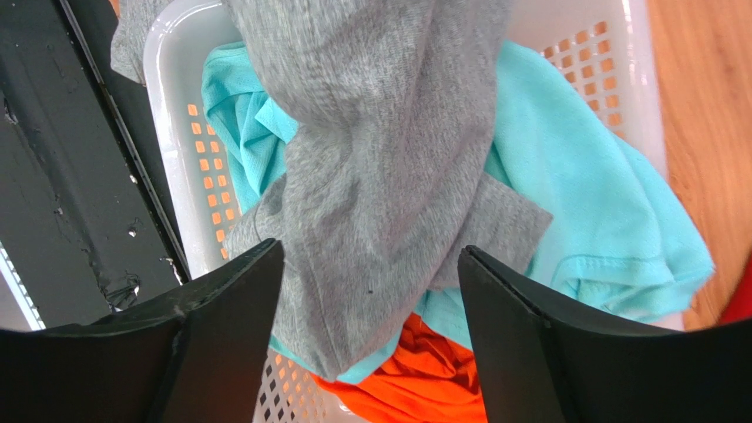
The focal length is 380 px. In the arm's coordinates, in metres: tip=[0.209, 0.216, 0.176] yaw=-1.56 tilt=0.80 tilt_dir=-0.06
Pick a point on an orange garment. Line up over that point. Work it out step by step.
Orange garment: pixel (421, 389)
Going straight down, the gripper lands at: (368, 249)
Error right in the picture ≈ 0.040 m
Error up in the picture ≈ -0.113 m
Picture right, in the arm's axes = (cos(yaw), sin(yaw)) = (cos(-1.56), sin(-1.56)) = (0.011, -1.000)
Picture up, in the arm's axes = (-sin(yaw), cos(yaw)) = (1.000, 0.011)
Move = error right · picture right + error up · picture up = 0.040 · (0.011, -1.000) + (-0.113) · (1.000, 0.011) = (-0.113, -0.041) m
New position = tip + move = (0.209, 0.216) + (-0.113, -0.041) = (0.096, 0.175) m
Distance to move = √((-0.113)² + (-0.041)²) = 0.120 m
Lined up to begin with (within 0.02 m)? 0.120 ≥ 0.02, so no
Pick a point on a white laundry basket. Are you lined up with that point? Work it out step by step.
White laundry basket: pixel (588, 34)
Going straight down, the gripper lands at: (368, 249)
Error right in the picture ≈ 0.135 m
Error up in the picture ≈ 0.114 m
Picture right, in the arm's axes = (cos(yaw), sin(yaw)) = (cos(-1.56), sin(-1.56)) = (0.011, -1.000)
Picture up, in the arm's axes = (-sin(yaw), cos(yaw)) = (1.000, 0.011)
Move = error right · picture right + error up · picture up = 0.135 · (0.011, -1.000) + 0.114 · (1.000, 0.011) = (0.115, -0.134) m
New position = tip + move = (0.209, 0.216) + (0.115, -0.134) = (0.324, 0.082) m
Distance to move = √(0.115² + (-0.134)²) = 0.177 m
Lined up (within 0.02 m)? 0.177 ≥ 0.02, so no
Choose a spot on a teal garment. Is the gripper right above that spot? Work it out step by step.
Teal garment: pixel (623, 256)
Going straight down, the gripper lands at: (368, 249)
Error right in the picture ≈ 0.135 m
Error up in the picture ≈ -0.012 m
Picture right, in the arm's axes = (cos(yaw), sin(yaw)) = (cos(-1.56), sin(-1.56)) = (0.011, -1.000)
Picture up, in the arm's axes = (-sin(yaw), cos(yaw)) = (1.000, 0.011)
Move = error right · picture right + error up · picture up = 0.135 · (0.011, -1.000) + (-0.012) · (1.000, 0.011) = (-0.011, -0.135) m
New position = tip + move = (0.209, 0.216) + (-0.011, -0.135) = (0.198, 0.081) m
Distance to move = √((-0.011)² + (-0.135)²) = 0.135 m
Lined up (within 0.02 m)? 0.135 ≥ 0.02, so no
